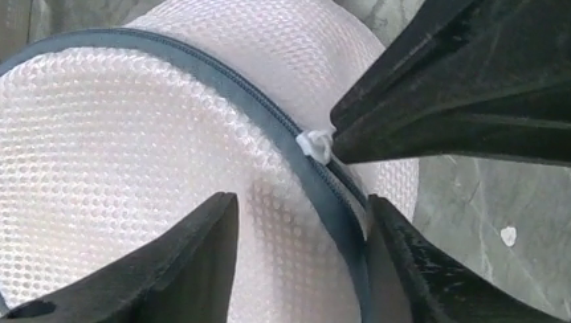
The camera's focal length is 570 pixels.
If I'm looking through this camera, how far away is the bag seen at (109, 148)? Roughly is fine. approximately 18 cm
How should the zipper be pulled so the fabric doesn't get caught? Gently, following the curve
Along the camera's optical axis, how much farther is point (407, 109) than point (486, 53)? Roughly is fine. approximately 2 cm
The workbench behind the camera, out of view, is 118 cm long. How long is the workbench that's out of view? 118 cm
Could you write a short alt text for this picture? Black gripper fingers reach toward a small white tab on the zipper of a pale mesh item.
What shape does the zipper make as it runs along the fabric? A curved arc
